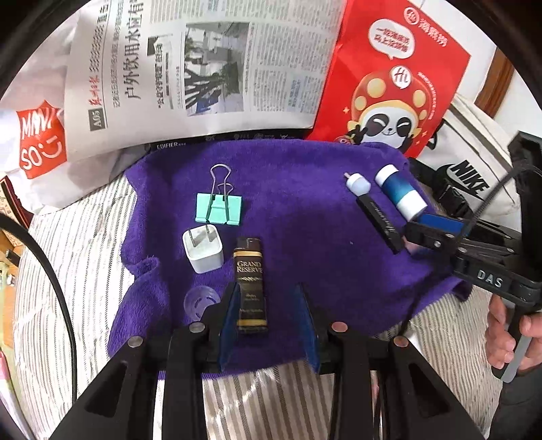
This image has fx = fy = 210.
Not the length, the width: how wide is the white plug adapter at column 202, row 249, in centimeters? 2.8cm.
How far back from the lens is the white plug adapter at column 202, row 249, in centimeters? 14.6cm.
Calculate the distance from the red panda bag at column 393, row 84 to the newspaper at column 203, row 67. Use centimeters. 22.7cm.
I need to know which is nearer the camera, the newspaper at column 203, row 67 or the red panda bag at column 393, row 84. The newspaper.
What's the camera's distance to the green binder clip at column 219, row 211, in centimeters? 18.6cm.
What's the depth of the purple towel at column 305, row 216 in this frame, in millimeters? 209mm.
